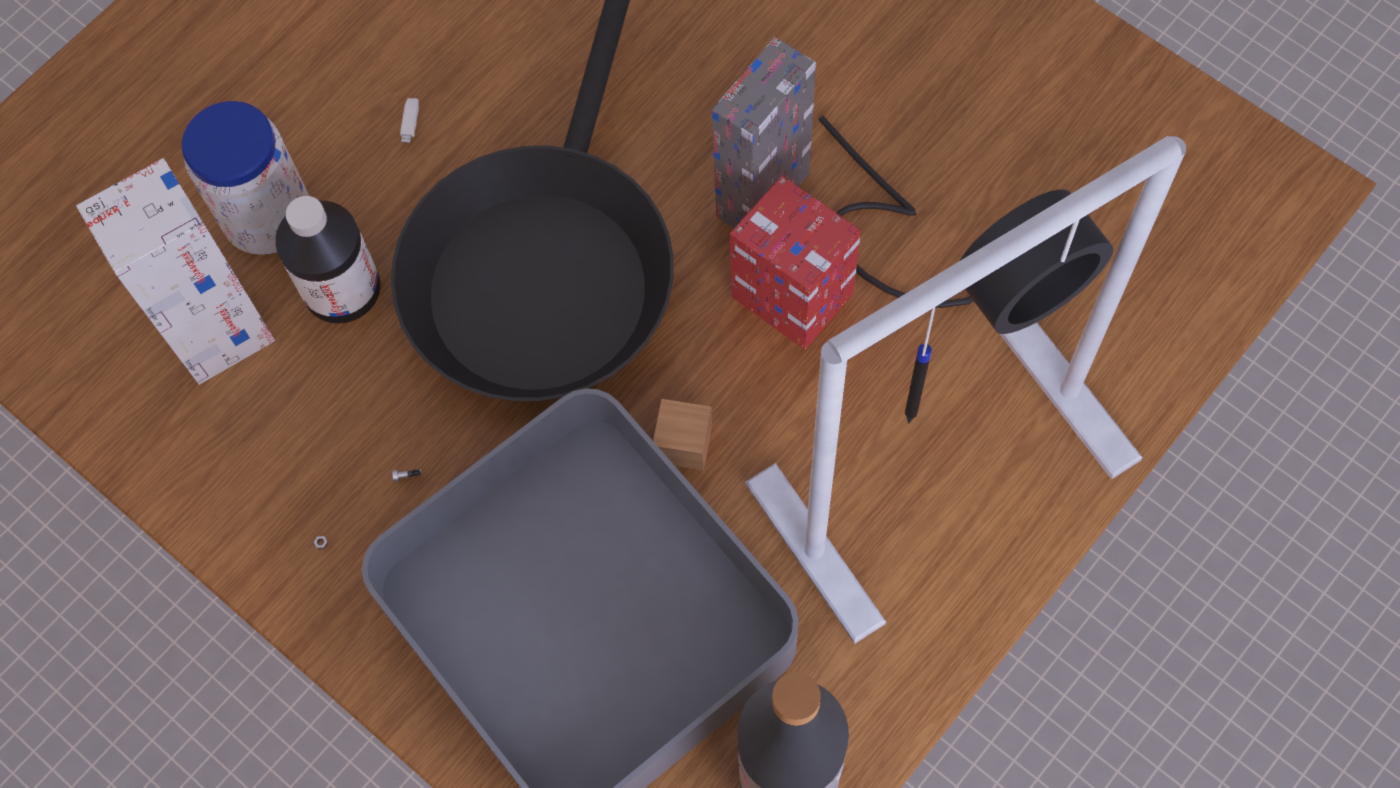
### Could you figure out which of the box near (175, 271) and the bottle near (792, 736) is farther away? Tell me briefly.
The box, I'd say.

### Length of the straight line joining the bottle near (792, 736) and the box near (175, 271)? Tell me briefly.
2.0 feet

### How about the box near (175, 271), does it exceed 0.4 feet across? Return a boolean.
False

